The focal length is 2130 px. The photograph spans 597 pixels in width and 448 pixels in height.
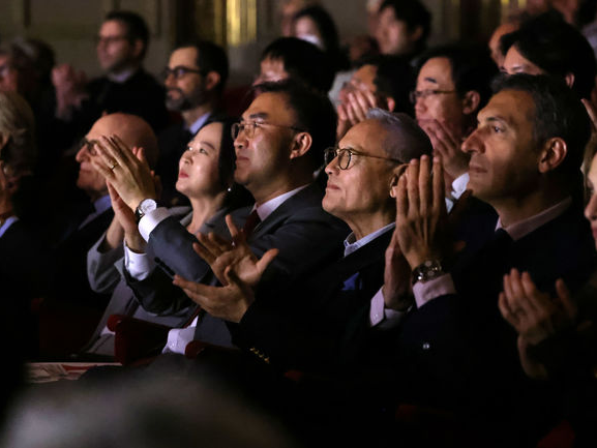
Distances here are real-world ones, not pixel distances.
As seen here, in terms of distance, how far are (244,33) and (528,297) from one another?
9451mm

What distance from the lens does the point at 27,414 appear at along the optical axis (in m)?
1.76

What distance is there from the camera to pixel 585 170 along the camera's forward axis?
12.5ft

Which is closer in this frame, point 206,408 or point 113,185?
point 206,408

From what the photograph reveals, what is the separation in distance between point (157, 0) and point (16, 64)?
2.69 meters

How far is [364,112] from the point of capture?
21.1ft

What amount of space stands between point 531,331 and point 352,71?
5552 millimetres

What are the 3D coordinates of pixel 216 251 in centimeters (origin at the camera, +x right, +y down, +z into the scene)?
(-18, 6, 476)

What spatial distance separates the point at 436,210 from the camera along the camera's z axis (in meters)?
4.05

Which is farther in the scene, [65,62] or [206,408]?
[65,62]

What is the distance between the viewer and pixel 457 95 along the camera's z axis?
6462mm

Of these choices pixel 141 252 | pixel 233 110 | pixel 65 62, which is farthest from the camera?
pixel 65 62

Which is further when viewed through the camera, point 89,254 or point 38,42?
point 38,42

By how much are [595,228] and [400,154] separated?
4.94 feet

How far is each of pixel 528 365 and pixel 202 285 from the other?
1.22m

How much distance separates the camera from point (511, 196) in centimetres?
452

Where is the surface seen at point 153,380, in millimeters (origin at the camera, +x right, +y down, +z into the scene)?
(-130, 140, 1919)

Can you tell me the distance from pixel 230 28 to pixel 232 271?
329 inches

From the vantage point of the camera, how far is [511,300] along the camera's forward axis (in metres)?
3.57

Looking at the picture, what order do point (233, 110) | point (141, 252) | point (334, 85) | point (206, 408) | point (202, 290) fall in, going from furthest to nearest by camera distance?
point (233, 110), point (334, 85), point (141, 252), point (202, 290), point (206, 408)

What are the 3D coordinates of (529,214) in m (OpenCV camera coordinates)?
(0.49, -0.02, 4.50)

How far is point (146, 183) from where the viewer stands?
5511mm

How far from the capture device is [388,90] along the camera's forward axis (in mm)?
7278
